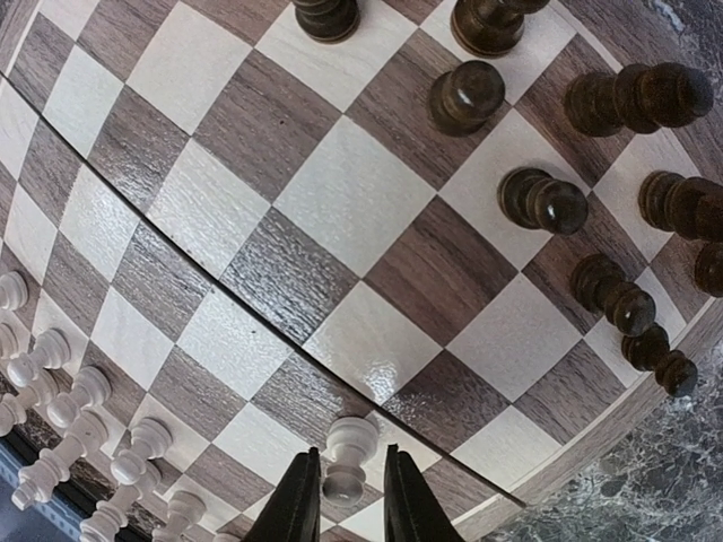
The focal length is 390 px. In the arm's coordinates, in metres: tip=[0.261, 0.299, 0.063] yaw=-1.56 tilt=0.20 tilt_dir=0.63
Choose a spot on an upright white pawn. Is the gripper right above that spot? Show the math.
Upright white pawn: at (348, 446)
Going straight down, the gripper lands at: (352, 468)
Error right in the image ~ -0.003 m
Error up in the image ~ -0.002 m
Image right, in the arm's axes = (cos(yaw), sin(yaw)) = (cos(-1.56), sin(-1.56)) = (0.011, -1.000)
Image up, in the arm's axes = (-sin(yaw), cos(yaw)) = (1.000, 0.011)
Move = error right * image right + error up * image up = -0.003 * (0.011, -1.000) + (-0.002) * (1.000, 0.011) = (-0.002, 0.003) m
Goal = tip + move = (0.261, 0.299) + (-0.002, 0.003) = (0.259, 0.302) m
Distance to move = sqrt((-0.002)**2 + 0.003**2) = 0.004 m
Lined up (within 0.02 m)? 0.004 < 0.02, so yes
